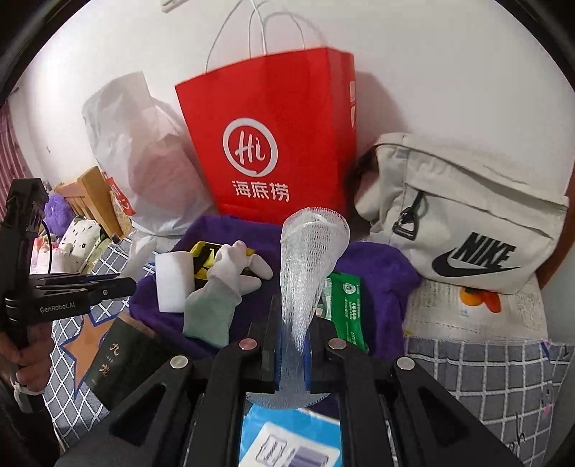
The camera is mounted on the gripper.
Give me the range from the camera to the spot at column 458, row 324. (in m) 0.212
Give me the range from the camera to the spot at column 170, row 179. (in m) 0.329
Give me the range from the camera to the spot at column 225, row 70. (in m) 0.197
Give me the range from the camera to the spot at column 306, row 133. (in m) 0.224
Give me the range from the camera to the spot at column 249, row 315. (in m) 0.265
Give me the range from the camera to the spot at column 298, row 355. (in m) 0.101
